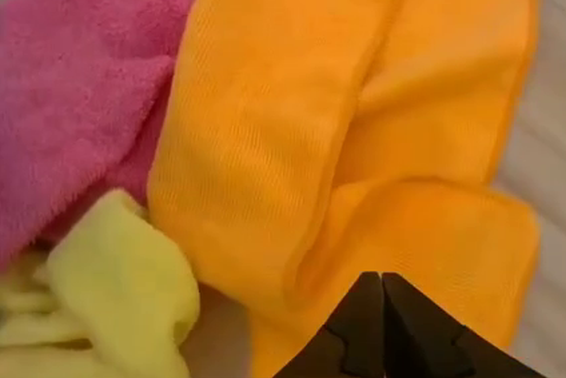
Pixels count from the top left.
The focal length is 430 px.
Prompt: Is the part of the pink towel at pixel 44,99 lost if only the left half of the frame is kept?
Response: No.

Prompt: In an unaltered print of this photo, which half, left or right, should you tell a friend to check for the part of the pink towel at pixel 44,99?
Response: Left.

